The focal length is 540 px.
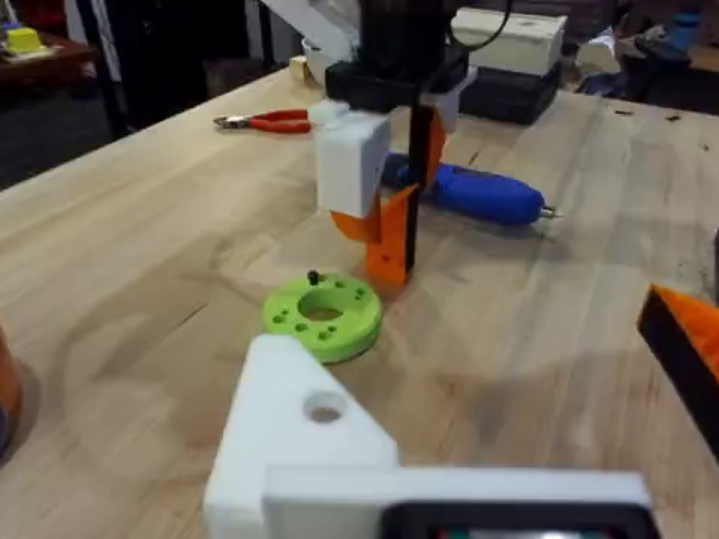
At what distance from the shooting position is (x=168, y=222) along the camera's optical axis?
0.554 meters

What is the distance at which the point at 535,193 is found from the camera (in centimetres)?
52.1

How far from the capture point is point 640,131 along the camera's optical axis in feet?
2.505

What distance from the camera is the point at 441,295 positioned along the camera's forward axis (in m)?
0.458

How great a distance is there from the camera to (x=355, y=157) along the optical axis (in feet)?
1.056

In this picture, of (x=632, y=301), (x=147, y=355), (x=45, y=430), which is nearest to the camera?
(x=45, y=430)

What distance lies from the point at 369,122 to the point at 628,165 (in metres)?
0.473

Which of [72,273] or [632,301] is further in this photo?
[72,273]

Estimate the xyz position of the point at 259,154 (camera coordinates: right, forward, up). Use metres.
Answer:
(-0.123, 0.687, 0.142)

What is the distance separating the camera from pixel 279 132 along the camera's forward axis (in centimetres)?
74.5

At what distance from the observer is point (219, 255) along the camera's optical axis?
507 millimetres

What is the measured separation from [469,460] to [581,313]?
0.178 meters

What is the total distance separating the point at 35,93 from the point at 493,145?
12.646 ft

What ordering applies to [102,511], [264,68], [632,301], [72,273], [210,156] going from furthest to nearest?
[264,68] → [210,156] → [72,273] → [632,301] → [102,511]

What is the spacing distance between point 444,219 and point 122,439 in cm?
35.4

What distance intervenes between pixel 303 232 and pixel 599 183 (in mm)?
356

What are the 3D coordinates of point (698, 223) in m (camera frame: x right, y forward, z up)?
(0.357, 0.554, 0.048)

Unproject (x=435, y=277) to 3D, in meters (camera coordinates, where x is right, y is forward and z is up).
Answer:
(0.067, 0.477, -0.007)

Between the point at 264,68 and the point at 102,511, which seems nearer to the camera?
the point at 102,511

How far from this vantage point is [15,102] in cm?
353.6

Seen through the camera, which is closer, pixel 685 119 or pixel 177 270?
pixel 177 270

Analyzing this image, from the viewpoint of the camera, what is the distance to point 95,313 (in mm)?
441

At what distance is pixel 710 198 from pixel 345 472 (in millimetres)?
651
